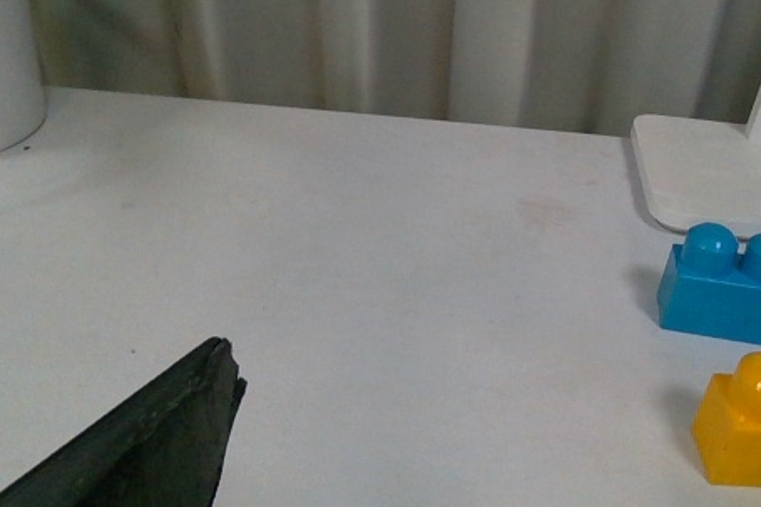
L/R of the yellow block w.r.t. gripper: Right
the yellow block forward offset from the jaw tips along the tool axis: 0.121 metres
Camera frame vertical offset sign from the tool axis for the yellow block: Down
